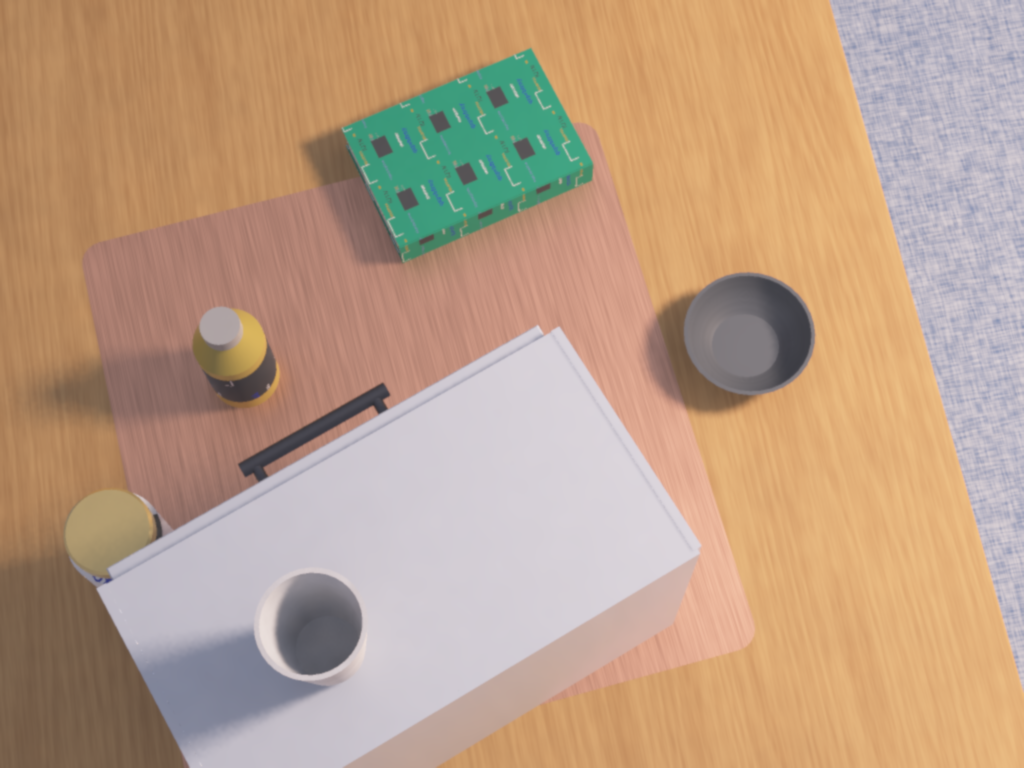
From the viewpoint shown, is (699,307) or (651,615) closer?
(651,615)

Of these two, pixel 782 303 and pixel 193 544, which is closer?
pixel 193 544

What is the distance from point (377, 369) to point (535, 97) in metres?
0.260

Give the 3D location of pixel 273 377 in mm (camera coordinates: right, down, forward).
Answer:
(-187, -5, 1327)

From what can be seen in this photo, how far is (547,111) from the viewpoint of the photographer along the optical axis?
1.384 metres

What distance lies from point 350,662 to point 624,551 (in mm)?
198

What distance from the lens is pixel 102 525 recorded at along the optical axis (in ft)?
3.832

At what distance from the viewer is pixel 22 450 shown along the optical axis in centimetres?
133.3

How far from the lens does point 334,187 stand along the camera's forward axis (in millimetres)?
1401

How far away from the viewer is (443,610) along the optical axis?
104.7 cm

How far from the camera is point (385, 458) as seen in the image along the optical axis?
3.542ft

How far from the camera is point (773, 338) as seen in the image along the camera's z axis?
1347mm

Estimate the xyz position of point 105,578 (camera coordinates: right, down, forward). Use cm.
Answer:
(-28.2, 13.5, 117.3)

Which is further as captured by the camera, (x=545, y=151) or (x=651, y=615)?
(x=545, y=151)

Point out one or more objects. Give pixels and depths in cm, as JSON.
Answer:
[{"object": "bowl", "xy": [749, 333], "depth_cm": 134.9}, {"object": "bottle", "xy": [235, 357], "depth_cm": 125.7}]

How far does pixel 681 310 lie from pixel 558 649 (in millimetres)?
378

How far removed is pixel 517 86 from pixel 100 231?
1.194 feet

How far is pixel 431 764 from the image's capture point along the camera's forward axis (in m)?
1.221
